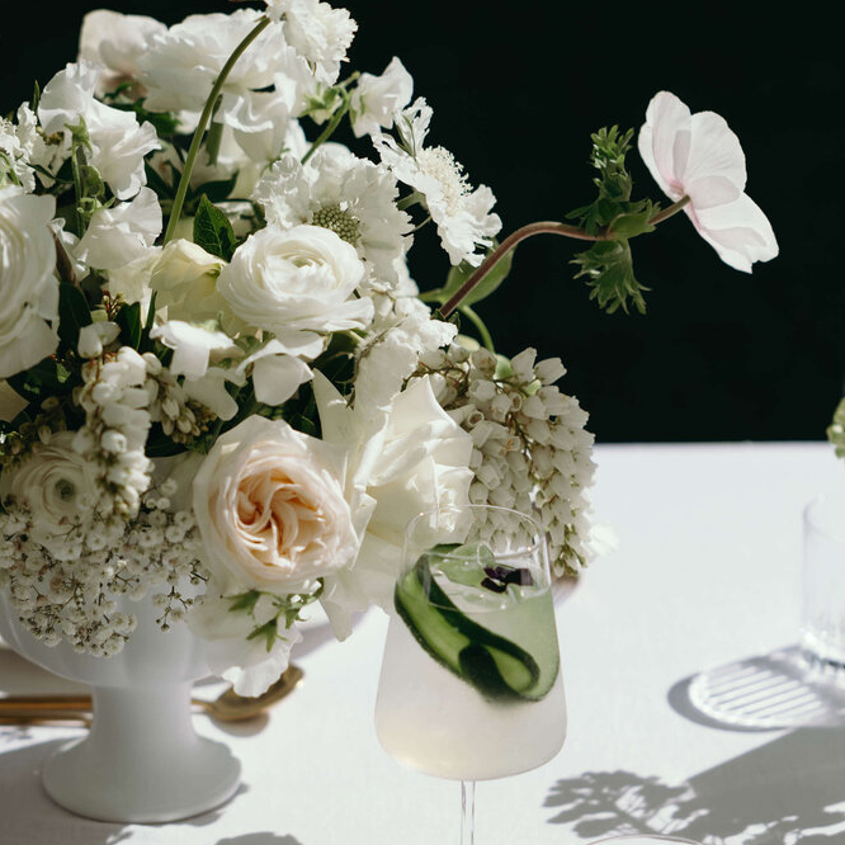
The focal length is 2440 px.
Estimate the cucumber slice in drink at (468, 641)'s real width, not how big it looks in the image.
I'd say 0.024 metres.

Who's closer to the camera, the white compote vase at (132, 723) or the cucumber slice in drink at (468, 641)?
The cucumber slice in drink is closer to the camera.

